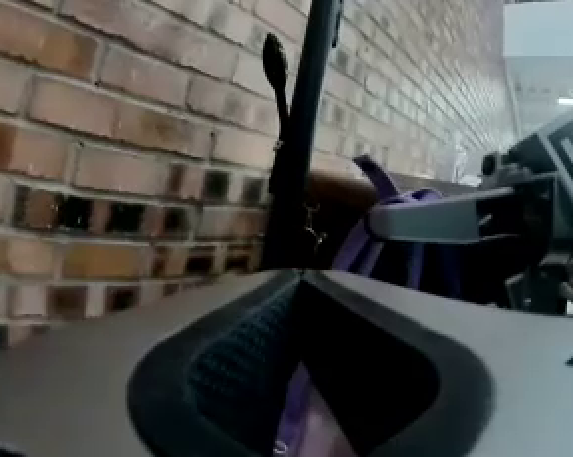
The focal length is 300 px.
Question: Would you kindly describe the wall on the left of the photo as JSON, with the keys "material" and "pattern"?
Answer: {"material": "brick", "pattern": "rows of tan and brown bricks with some darker ones"}

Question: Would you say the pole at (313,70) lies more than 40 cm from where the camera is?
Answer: no

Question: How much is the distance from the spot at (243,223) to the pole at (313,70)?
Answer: 35.1 cm

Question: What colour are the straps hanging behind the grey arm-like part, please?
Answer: The straps are purple.

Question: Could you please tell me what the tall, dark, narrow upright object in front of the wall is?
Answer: It appears to be a dark pole or post.

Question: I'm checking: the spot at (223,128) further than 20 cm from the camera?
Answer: yes

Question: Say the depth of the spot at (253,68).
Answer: 43.2 cm

